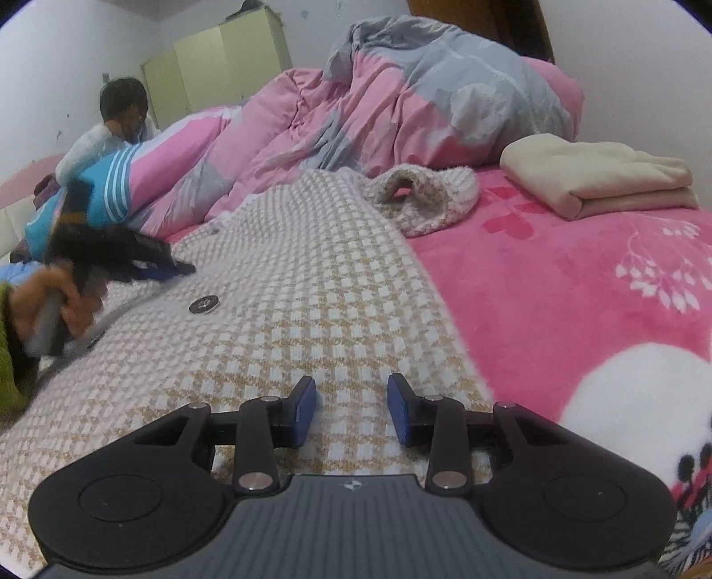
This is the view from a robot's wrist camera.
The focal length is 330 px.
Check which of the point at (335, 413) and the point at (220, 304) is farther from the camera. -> The point at (220, 304) lies farther out.
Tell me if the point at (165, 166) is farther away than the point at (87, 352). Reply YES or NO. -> YES
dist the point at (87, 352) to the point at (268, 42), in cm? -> Approximately 226.7 centimeters.
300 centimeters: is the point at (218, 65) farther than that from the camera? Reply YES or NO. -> NO
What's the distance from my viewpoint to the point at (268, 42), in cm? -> I'd estimate 164.1 centimeters.
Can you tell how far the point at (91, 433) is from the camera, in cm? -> Depth: 12.4 centimeters.
